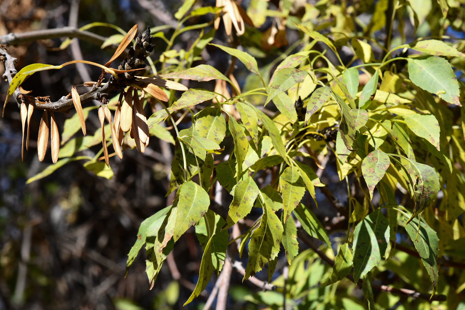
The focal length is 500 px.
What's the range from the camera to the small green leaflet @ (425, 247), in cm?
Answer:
About 34.9 cm.
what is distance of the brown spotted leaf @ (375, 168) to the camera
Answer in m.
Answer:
About 0.316 m.
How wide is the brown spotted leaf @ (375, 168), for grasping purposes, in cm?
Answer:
About 1.6 cm.
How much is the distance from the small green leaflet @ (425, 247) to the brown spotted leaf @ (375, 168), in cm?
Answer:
About 7.9 cm.
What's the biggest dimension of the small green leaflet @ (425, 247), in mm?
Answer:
About 53 mm.
